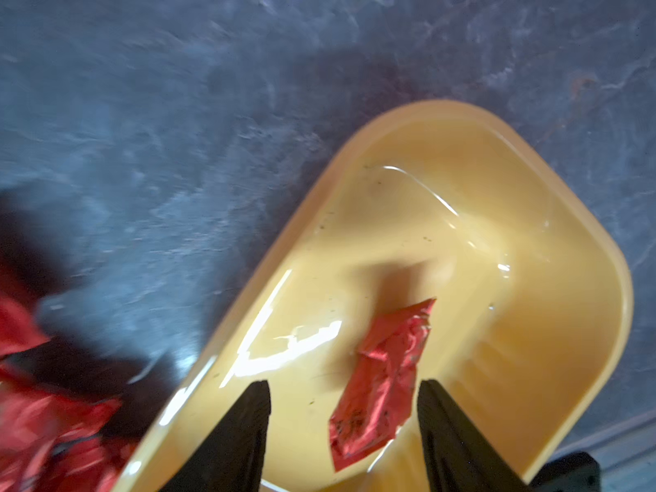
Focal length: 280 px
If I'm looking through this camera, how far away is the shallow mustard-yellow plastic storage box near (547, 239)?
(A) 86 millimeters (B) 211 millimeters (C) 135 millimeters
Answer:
C
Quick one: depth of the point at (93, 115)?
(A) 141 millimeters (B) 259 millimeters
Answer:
A
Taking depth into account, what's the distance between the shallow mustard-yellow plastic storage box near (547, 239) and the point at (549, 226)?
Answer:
11 millimeters
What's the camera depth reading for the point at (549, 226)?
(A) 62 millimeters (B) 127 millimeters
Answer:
B
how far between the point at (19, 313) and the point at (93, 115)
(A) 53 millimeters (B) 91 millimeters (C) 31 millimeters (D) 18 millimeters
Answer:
B
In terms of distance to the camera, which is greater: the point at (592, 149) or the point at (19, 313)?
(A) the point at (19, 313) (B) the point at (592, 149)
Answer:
B
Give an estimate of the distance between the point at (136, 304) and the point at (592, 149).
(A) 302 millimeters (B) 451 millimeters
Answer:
A
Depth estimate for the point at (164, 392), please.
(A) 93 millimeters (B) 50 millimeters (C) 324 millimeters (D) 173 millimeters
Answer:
D
